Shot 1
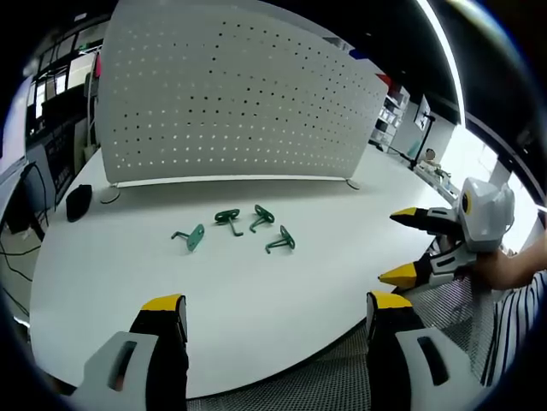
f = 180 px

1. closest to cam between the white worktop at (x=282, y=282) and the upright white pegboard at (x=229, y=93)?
the white worktop
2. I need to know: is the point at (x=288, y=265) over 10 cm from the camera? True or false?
true
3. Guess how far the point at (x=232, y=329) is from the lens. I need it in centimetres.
16.9 cm
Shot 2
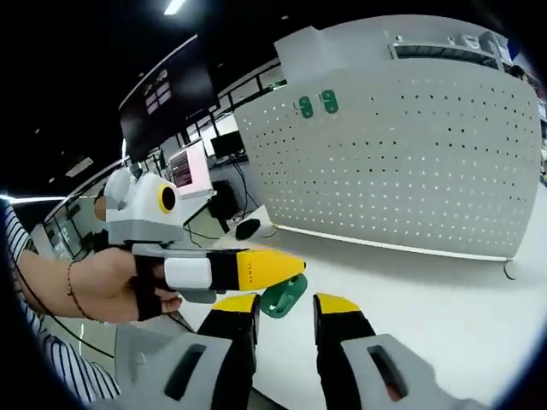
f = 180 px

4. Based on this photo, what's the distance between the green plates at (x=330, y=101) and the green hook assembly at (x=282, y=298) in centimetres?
31.1 cm
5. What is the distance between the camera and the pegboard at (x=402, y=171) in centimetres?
26.2 cm
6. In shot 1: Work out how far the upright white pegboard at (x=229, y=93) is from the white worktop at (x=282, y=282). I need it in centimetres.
33.2 cm
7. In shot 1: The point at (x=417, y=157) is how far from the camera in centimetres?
157.3 cm
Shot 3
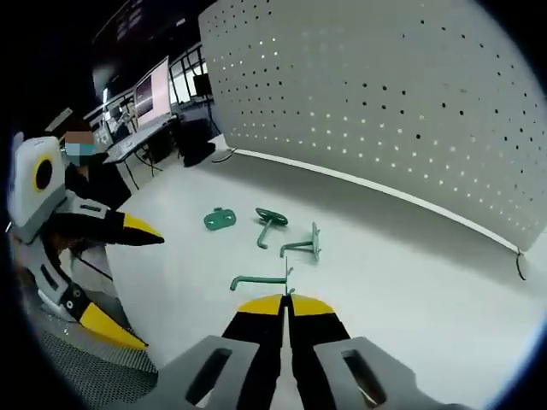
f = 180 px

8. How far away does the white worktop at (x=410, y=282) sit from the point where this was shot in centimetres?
14.4 cm
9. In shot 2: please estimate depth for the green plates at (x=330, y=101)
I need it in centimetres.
27.5 cm
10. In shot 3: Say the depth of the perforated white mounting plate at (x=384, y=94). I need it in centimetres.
15.9 cm
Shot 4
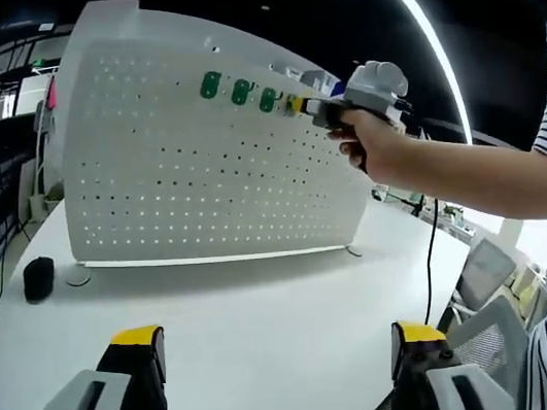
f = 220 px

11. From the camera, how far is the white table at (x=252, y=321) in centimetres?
28.4 cm
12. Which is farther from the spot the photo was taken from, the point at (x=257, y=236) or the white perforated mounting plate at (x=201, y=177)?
the point at (x=257, y=236)
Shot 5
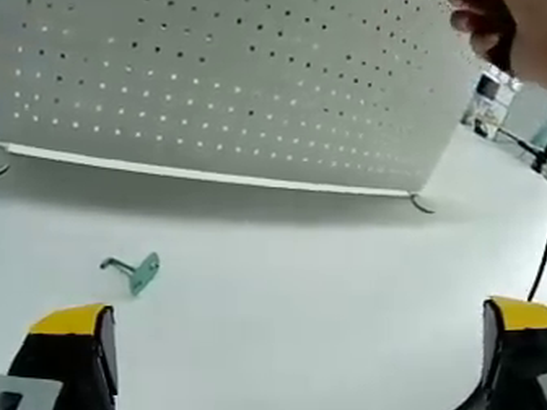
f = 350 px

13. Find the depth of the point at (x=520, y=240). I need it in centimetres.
63.6 cm
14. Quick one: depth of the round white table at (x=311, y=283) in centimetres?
35.5 cm
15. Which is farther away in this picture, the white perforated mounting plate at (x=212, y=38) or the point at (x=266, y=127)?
the point at (x=266, y=127)
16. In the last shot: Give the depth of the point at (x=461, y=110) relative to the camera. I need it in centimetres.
54.3 cm
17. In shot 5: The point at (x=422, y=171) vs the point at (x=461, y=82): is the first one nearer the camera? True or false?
false
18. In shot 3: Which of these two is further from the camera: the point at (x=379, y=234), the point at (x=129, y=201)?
the point at (x=129, y=201)
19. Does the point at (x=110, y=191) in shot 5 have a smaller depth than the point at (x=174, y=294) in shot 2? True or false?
false
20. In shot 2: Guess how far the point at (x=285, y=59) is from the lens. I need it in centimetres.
221.3 cm
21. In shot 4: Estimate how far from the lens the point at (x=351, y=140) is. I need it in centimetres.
29.2 cm
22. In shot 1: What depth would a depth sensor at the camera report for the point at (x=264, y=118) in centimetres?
34.0 cm
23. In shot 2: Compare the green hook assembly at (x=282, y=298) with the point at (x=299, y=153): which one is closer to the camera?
the green hook assembly at (x=282, y=298)
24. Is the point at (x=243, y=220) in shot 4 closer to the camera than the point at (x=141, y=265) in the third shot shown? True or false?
false
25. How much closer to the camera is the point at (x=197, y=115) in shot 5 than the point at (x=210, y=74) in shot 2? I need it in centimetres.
5.8 cm
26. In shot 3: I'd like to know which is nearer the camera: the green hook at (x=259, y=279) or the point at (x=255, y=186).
the green hook at (x=259, y=279)
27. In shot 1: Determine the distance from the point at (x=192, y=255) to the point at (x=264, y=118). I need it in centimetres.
29.3 cm
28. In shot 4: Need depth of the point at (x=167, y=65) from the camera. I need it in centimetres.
24.4 cm
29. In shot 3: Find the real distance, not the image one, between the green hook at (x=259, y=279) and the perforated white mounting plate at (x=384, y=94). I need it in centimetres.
25.8 cm
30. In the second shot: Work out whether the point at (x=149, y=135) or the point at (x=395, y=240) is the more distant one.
the point at (x=149, y=135)
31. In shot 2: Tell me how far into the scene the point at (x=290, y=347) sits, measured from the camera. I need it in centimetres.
22.7 cm
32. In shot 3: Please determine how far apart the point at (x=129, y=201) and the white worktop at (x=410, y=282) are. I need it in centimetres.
59.0 cm
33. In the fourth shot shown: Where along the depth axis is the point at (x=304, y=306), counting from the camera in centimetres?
34.3 cm
